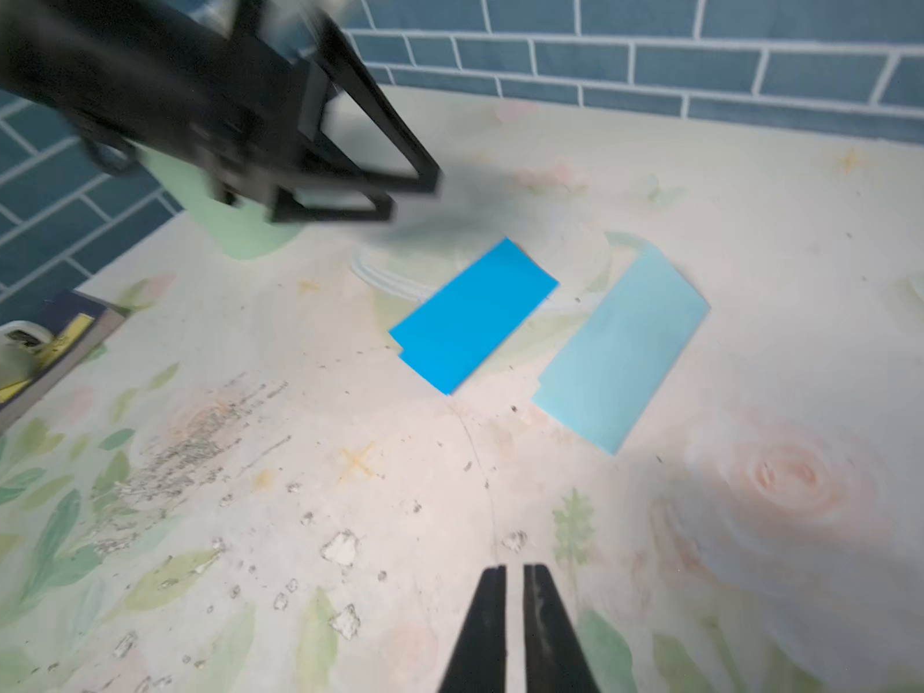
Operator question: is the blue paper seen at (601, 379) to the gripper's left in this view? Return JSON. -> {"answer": false}
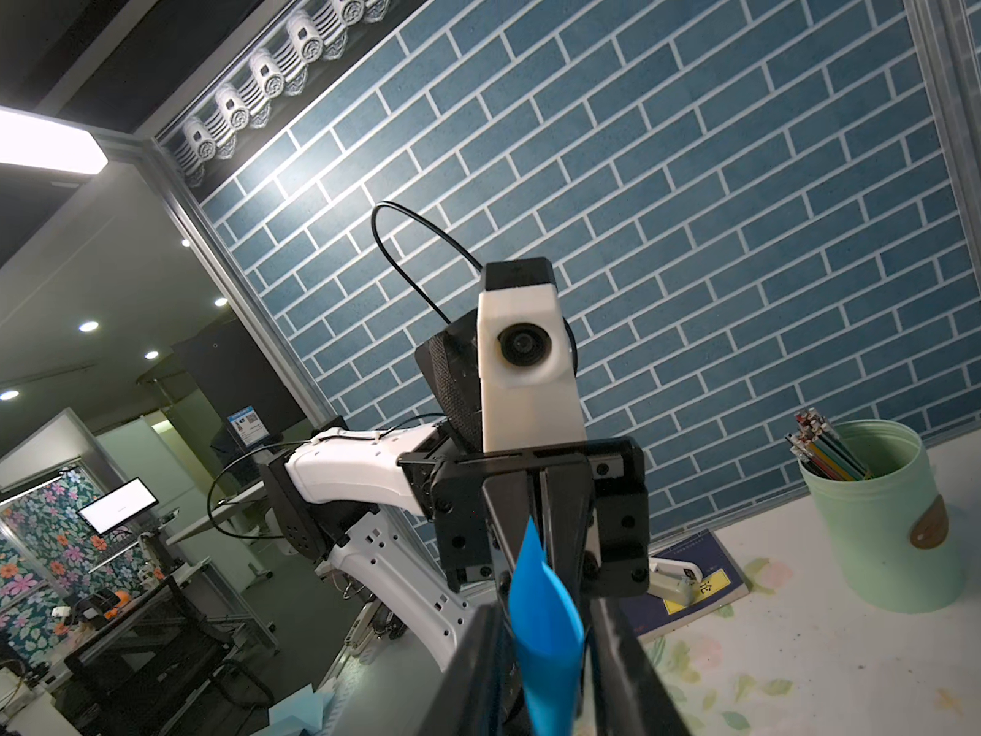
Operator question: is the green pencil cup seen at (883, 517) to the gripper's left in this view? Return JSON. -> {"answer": false}
